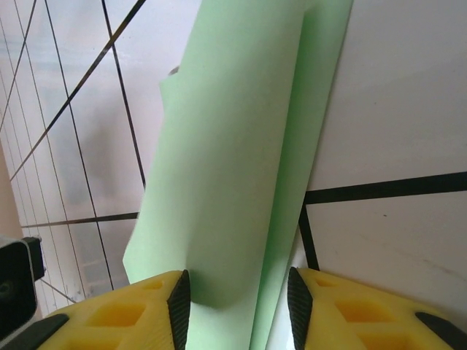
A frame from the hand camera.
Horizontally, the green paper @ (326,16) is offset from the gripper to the right.
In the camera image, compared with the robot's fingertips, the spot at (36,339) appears lower.
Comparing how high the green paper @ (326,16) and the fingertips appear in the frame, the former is higher.
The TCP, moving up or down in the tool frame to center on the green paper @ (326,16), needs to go 7.7cm up.
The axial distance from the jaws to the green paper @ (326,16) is 1.7cm.
